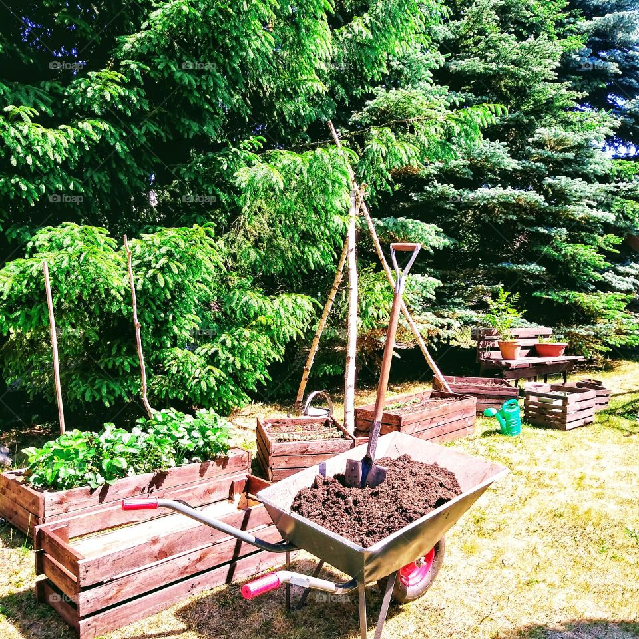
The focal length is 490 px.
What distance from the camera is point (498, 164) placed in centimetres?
863

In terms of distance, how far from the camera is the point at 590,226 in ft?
29.7

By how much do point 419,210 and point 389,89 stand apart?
2251 millimetres

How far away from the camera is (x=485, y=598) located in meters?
2.87

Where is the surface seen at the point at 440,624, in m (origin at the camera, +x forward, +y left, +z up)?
(2.65, -0.66, -1.65)

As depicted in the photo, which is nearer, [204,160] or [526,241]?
[204,160]

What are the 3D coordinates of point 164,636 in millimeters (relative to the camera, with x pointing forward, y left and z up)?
(2520, 801, -1632)

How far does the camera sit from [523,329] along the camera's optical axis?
7.91 meters

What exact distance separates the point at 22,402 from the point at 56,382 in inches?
126

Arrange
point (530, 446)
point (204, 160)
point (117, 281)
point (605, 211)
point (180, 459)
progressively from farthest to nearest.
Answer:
point (605, 211) → point (204, 160) → point (530, 446) → point (117, 281) → point (180, 459)

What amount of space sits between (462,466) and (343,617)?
1.08m

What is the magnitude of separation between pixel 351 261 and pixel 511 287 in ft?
16.6

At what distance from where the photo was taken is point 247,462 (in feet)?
13.0

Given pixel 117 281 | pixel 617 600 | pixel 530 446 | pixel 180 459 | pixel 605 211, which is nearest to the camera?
pixel 617 600

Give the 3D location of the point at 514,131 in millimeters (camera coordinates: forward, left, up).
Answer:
(9609, -3829, 3698)

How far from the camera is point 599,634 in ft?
8.32

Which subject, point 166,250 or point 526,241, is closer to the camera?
point 166,250

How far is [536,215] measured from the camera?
9406mm

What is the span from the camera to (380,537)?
226cm

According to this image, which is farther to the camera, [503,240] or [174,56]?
[503,240]

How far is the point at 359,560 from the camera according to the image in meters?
2.03

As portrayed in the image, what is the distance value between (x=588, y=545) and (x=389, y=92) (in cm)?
676

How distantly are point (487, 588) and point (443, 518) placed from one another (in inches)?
40.8
